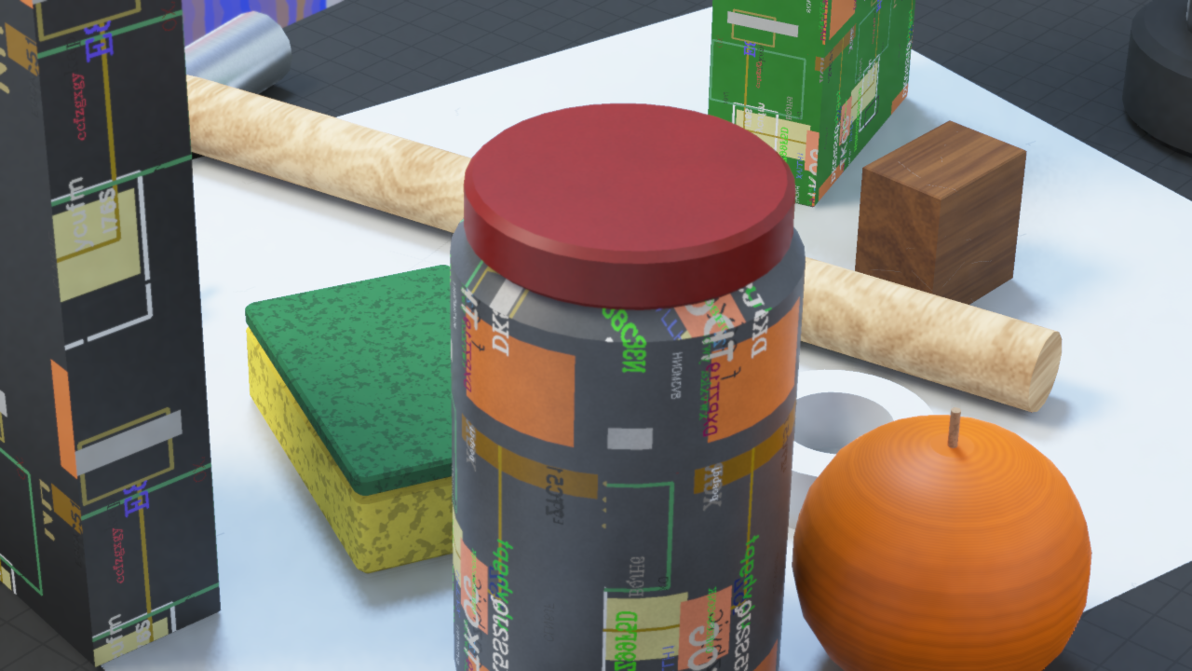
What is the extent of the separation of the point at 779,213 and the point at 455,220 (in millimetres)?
280

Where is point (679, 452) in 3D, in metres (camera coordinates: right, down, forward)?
(0.019, 0.026, 0.630)

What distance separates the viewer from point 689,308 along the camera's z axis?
0.617 m

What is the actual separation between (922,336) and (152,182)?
26.0 centimetres

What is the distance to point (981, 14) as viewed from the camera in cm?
106.0

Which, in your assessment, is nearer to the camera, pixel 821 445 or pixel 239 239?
pixel 821 445

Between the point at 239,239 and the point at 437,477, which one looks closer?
the point at 437,477

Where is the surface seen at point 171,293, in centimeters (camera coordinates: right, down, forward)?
(-10.2, -1.0, 67.5)

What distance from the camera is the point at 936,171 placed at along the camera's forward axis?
851mm

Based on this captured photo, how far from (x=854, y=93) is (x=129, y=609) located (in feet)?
1.121

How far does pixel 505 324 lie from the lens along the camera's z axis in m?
0.623

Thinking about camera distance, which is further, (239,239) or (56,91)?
(239,239)

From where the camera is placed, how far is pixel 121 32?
633 millimetres

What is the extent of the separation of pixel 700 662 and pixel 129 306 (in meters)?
0.161

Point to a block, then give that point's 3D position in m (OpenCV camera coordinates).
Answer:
[942,213], at (0.104, -0.037, 0.840)

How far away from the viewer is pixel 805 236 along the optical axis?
910 millimetres

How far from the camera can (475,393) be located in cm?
64.2

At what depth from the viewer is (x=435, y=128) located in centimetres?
97.1
